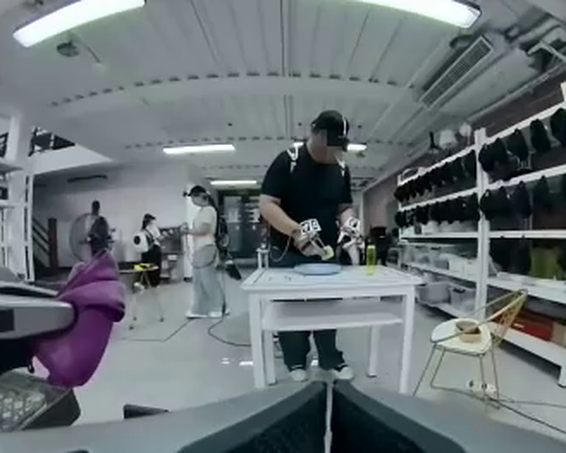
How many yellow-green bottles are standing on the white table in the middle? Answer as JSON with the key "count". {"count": 1}
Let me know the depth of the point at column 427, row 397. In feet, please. 3.8 feet
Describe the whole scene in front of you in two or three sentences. A person in a black cap, dark clothes and bulky white gloves stands working at a white table in a large, bright room with ceiling lights. Shelves lined with dark items run along the right side, and a purple cloth hangs in the left foreground. Other people are busy in the background on the left.
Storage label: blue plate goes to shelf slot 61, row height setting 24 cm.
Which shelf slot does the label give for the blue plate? Slot 61
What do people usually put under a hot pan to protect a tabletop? A trivet or heat-proof mat
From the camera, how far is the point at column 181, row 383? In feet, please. 5.2 feet
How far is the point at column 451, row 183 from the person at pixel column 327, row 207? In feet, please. 5.8 feet
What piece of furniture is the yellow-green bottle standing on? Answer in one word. Table
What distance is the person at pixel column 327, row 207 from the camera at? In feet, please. 4.8 feet
